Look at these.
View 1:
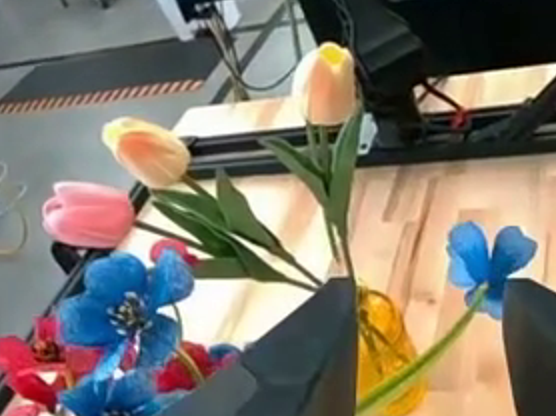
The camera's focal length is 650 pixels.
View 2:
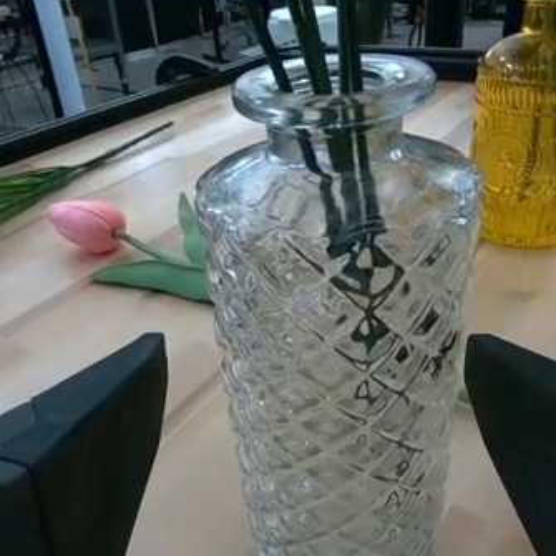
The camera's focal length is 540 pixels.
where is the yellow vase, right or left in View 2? right
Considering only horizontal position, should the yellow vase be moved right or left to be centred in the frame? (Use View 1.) left
